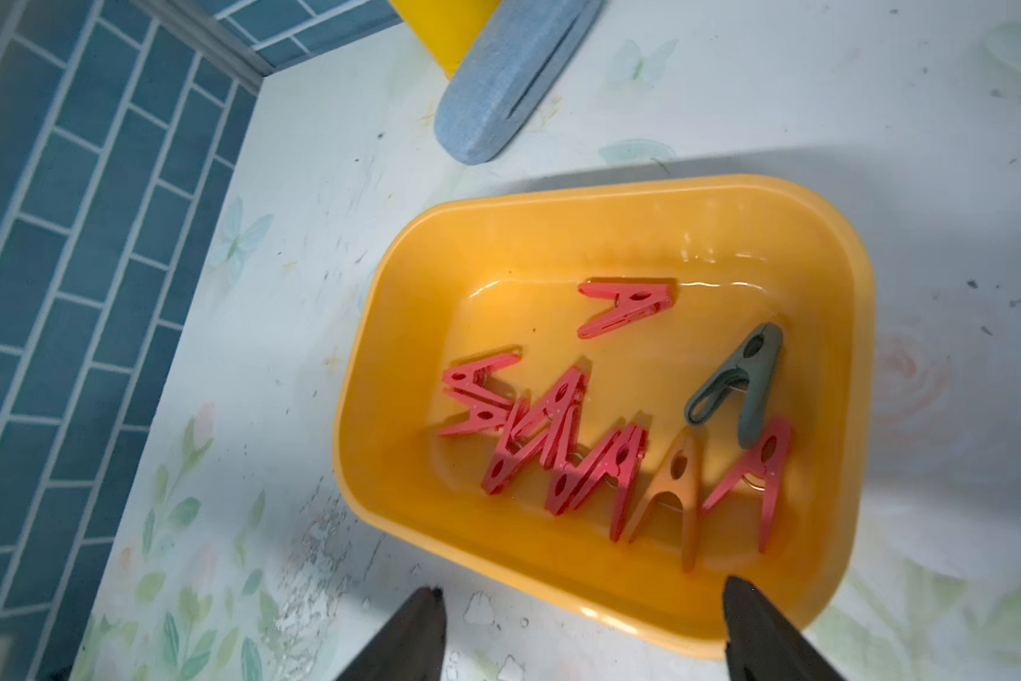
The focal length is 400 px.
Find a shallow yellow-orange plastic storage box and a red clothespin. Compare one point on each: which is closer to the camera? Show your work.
Shallow yellow-orange plastic storage box: at (482, 272), depth ~ 27.4 cm
Red clothespin: at (641, 299), depth ~ 23.2 cm
Compare the depths: 23.2 < 27.4
Closer: red clothespin
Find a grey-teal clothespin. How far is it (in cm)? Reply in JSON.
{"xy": [744, 371], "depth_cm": 19.1}
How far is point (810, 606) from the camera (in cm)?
12.4
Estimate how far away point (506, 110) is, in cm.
28.8
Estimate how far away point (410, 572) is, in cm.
26.6
